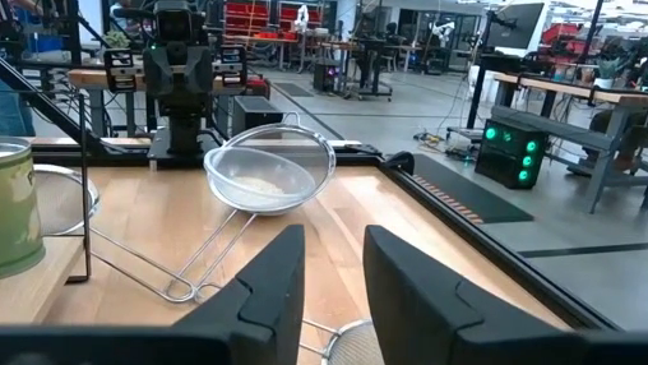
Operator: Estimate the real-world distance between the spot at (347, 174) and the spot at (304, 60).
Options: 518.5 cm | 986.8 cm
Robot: 518.5 cm
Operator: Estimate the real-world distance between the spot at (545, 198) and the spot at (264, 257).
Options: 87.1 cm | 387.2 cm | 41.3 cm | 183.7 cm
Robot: 387.2 cm
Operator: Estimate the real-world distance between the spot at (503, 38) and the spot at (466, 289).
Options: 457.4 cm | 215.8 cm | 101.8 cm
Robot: 457.4 cm
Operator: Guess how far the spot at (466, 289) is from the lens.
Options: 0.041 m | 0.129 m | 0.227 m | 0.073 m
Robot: 0.073 m
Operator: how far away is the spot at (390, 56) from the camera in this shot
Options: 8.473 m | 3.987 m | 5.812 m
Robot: 5.812 m
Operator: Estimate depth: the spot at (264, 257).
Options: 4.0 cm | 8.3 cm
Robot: 8.3 cm
